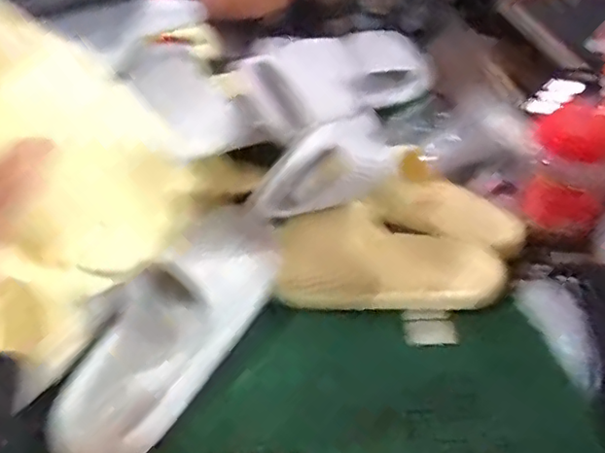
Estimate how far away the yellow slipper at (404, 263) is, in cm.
61.0
